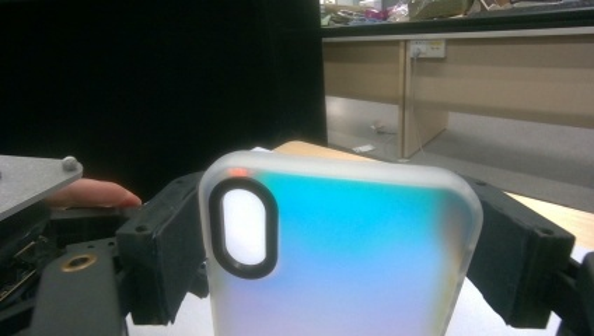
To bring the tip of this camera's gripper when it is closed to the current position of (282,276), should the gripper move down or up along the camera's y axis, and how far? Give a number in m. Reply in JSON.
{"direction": "down", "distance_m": 0.023}

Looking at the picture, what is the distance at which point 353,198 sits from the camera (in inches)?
2.94

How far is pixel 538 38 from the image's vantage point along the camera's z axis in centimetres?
117.6

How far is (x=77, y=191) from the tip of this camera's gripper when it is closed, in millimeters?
152

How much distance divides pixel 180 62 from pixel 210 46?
0.547ft

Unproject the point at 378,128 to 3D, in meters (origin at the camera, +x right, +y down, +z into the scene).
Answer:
(0.611, -0.302, 2.278)

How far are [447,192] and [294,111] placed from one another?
1.50 meters

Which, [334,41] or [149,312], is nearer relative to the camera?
[149,312]

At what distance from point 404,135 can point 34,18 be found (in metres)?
1.64

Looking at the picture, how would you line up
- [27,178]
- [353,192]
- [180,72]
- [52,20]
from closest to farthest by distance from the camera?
[353,192]
[27,178]
[52,20]
[180,72]

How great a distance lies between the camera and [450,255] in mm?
78

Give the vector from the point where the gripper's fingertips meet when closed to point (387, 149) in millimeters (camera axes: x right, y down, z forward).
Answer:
(576, -132, 1864)

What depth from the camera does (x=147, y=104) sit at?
1.02 meters

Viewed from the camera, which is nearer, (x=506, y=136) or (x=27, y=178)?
(x=27, y=178)

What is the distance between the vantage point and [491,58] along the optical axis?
4.303 feet

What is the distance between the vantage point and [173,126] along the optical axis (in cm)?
112.3

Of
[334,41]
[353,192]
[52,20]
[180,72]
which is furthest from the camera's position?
[334,41]

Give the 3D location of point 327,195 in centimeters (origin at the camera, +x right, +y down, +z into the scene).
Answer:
(0.7, 0.7, 7.5)

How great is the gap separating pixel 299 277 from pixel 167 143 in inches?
44.67

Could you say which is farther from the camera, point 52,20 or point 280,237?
point 52,20

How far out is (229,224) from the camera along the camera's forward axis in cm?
8.0

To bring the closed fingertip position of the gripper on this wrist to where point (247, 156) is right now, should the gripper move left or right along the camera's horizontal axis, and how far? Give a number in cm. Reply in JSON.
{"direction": "left", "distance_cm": 2.1}

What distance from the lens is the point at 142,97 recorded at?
3.281 ft

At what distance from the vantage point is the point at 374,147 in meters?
2.02

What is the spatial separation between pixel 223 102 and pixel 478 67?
115.1 cm

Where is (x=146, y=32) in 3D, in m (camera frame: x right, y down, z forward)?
(-0.502, -0.452, 1.008)

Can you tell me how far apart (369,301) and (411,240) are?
2.2 centimetres
